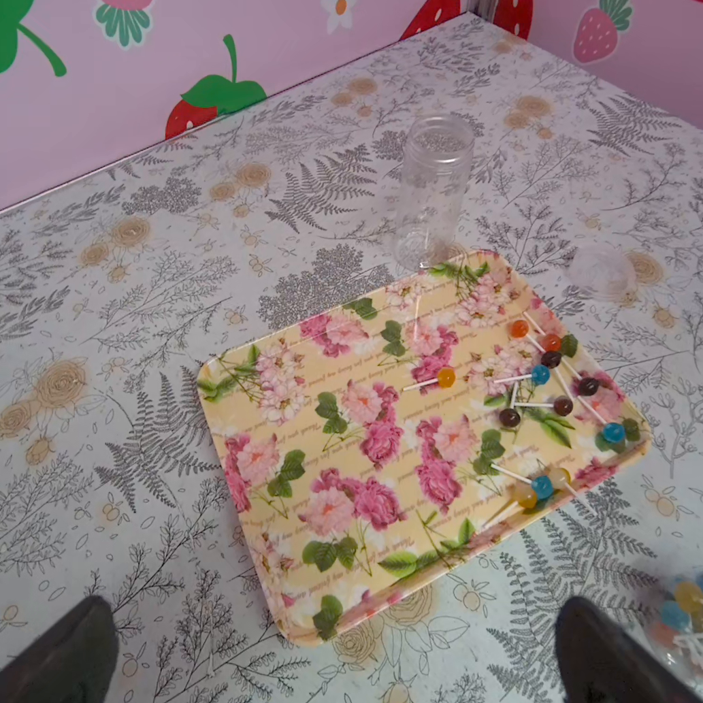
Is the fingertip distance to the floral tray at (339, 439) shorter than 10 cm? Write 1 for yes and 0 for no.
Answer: 0
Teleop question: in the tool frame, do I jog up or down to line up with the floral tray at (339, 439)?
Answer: down
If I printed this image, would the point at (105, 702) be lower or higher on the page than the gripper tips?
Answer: lower
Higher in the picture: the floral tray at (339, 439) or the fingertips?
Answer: the floral tray at (339, 439)
